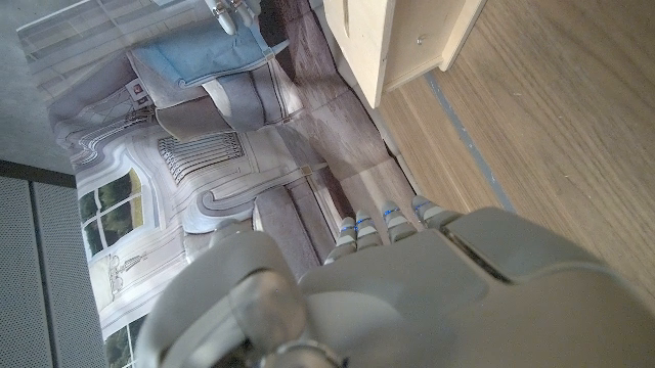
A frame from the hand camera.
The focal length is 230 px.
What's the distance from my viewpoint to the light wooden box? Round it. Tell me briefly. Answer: 0.20 m, roughly.
